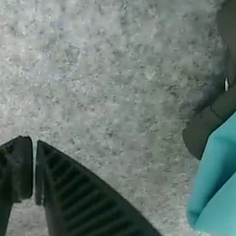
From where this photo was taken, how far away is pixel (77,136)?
~20.7 centimeters.
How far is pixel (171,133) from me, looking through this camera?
~20.8 centimeters.
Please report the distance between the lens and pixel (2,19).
~16.6 centimeters.
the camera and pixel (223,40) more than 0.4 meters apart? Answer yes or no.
No.
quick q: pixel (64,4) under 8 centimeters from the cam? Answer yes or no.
No.
